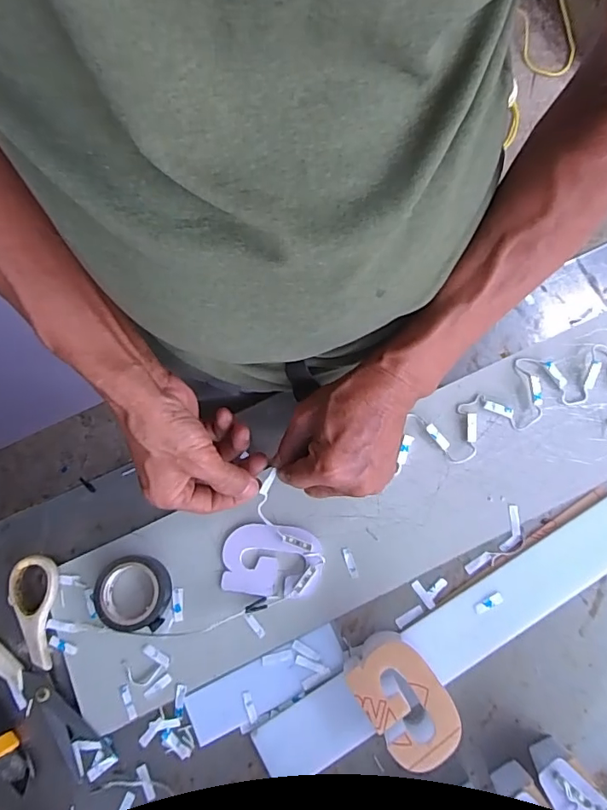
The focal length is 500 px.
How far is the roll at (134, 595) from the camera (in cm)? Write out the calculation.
Endpoints: (93, 593), (172, 593)
Physical size: about 6.6 cm
Size in pixels = 172 - 93 = 79 px
Depth = focal length * physical size / size in pixels = 500 * 6.6 / 79 = 41.8 cm
